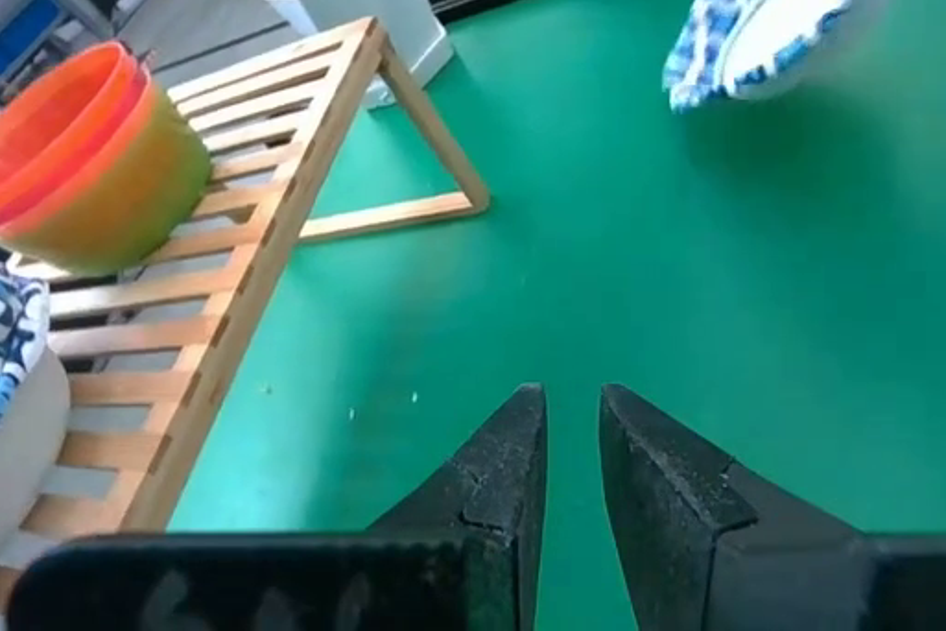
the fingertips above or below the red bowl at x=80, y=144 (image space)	below
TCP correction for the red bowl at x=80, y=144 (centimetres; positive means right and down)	[-21, -3]
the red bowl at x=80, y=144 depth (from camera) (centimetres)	27
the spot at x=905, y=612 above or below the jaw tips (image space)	below
